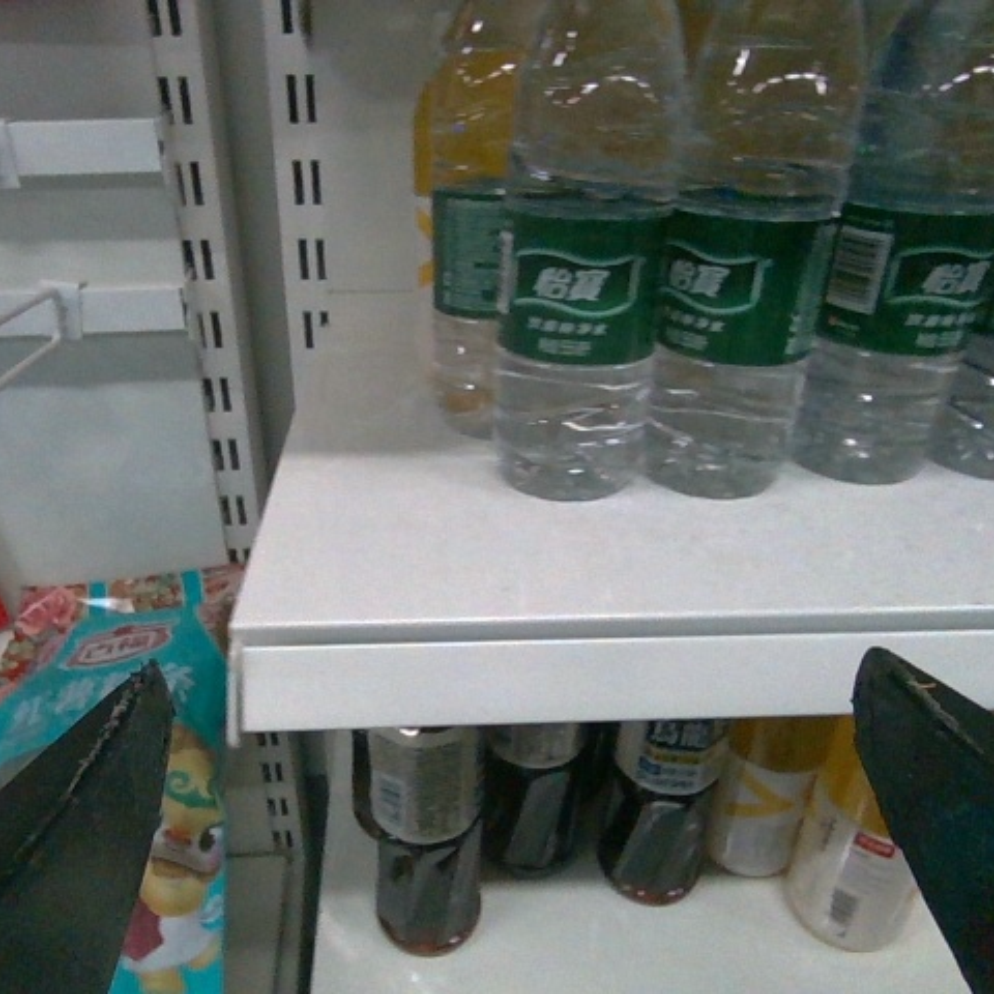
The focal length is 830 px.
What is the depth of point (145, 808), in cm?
9.1
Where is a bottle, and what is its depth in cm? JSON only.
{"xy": [595, 150], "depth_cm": 28.6}
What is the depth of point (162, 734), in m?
0.097
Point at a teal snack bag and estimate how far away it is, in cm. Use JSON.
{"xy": [79, 636], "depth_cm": 62.0}
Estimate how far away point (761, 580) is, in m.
0.301
